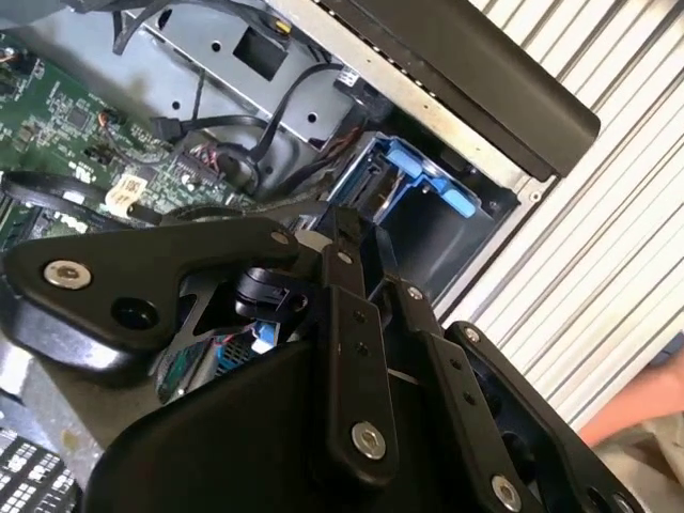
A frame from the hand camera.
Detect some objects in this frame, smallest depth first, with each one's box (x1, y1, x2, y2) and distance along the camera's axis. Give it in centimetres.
black cable: [0, 173, 131, 231], 17.8 cm
black cable: [2, 171, 162, 226], 18.8 cm
black cable: [249, 63, 344, 162], 23.8 cm
black cable: [271, 156, 338, 198], 24.2 cm
black cable: [181, 114, 268, 135], 28.3 cm
green circuit board: [0, 53, 232, 251], 29.7 cm

